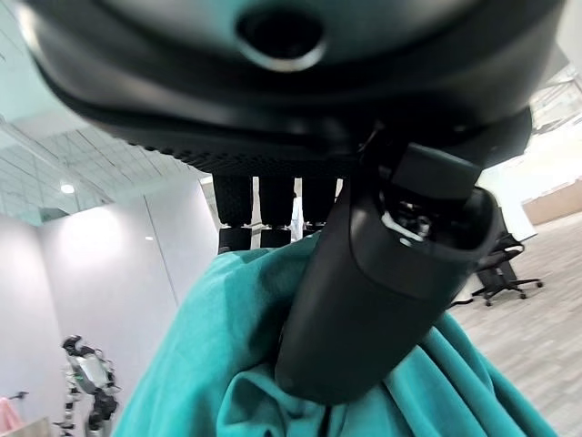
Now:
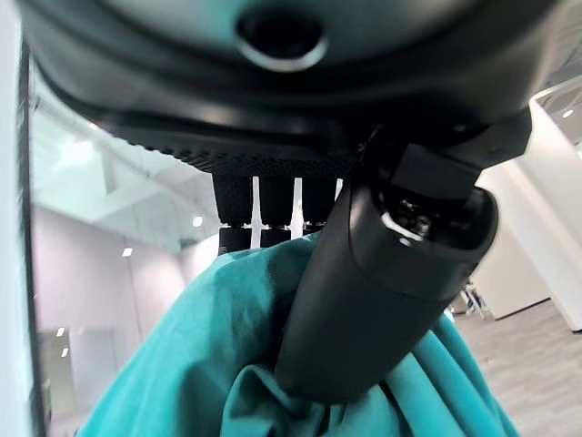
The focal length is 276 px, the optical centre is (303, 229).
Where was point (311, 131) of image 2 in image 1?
on the gripper
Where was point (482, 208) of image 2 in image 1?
on the gripper
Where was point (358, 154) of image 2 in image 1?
on the gripper
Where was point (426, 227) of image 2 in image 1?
on the gripper
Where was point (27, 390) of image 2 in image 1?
out of view
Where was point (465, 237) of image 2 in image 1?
on the gripper
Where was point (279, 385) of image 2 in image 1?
moved
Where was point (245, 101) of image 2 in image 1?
on the gripper
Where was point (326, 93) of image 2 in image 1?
on the gripper
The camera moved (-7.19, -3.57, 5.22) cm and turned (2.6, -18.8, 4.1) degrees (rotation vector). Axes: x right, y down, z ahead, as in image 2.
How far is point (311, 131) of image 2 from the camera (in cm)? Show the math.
Match in image 1: it moves with the camera, so can't triangulate
Depth by eye: about 6.0 cm
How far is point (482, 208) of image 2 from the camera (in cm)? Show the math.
Match in image 1: it moves with the camera, so can't triangulate
Depth by eye: about 6.0 cm
